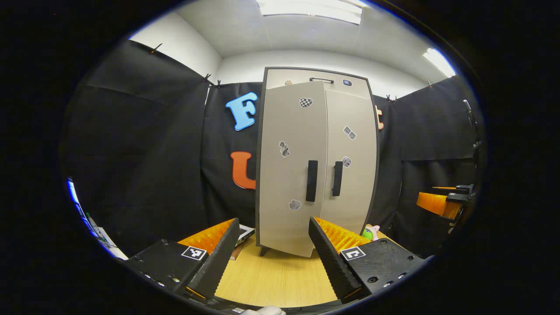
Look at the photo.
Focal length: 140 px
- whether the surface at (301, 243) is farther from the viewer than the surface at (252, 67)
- No
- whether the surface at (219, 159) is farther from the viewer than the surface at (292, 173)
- Yes
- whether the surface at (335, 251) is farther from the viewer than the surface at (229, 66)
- No
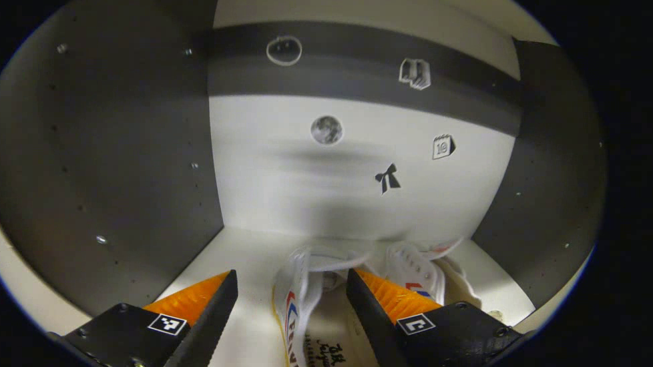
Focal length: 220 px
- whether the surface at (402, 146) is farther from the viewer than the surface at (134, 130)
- Yes
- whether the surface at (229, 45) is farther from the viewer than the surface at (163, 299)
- Yes
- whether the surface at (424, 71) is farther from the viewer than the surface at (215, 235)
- No
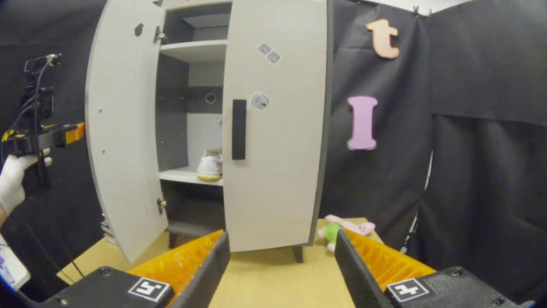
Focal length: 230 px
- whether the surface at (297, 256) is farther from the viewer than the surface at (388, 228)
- No
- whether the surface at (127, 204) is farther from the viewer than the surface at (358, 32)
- No
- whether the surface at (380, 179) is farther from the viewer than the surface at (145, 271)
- Yes
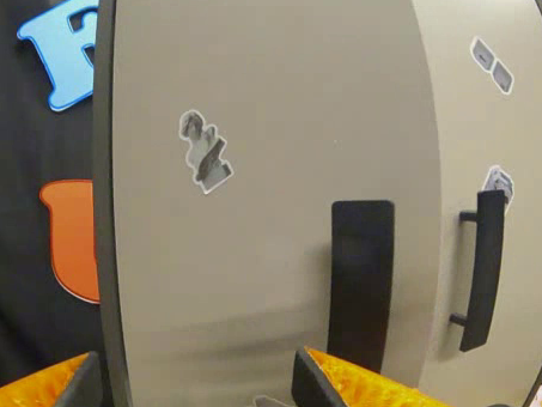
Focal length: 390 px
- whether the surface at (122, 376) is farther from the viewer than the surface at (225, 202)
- Yes
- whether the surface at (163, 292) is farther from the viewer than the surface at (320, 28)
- Yes
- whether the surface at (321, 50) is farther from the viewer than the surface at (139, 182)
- No
